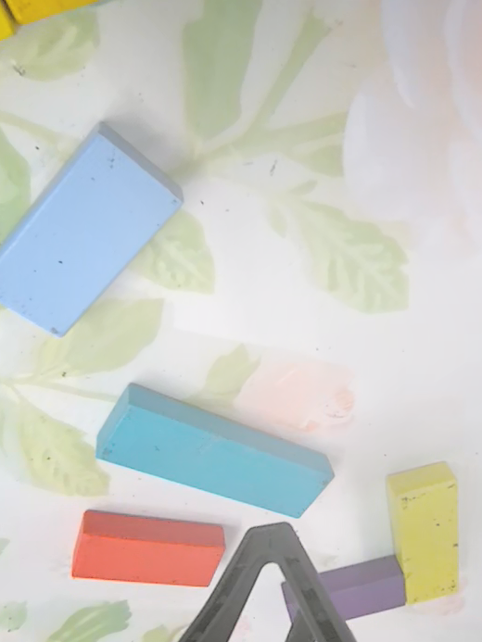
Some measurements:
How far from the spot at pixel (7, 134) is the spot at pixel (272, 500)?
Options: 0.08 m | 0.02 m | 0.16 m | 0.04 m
0.16 m
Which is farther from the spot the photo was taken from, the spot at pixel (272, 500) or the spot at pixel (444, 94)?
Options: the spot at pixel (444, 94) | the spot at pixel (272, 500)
the spot at pixel (272, 500)
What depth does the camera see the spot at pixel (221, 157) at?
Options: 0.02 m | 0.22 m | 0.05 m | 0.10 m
0.22 m
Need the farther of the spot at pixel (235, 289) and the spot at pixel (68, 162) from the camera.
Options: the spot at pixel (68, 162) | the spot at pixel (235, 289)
the spot at pixel (235, 289)
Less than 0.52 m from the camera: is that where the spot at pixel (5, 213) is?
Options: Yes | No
Yes
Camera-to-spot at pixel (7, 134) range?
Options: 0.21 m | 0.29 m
0.21 m
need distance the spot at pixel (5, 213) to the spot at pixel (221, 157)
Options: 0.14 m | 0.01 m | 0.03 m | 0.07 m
0.07 m
